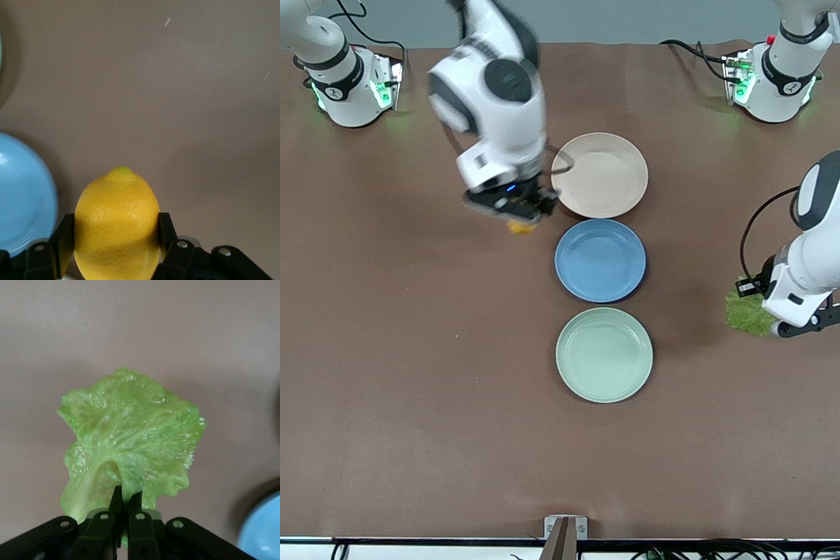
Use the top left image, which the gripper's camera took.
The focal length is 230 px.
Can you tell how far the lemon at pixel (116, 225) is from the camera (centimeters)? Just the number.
12.8
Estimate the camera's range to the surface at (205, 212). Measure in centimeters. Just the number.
33.9
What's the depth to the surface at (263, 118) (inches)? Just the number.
13.0
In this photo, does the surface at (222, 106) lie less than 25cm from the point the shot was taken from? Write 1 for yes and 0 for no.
0
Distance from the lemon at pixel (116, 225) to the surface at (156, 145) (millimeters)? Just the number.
206
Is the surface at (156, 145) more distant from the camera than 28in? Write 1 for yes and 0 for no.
0
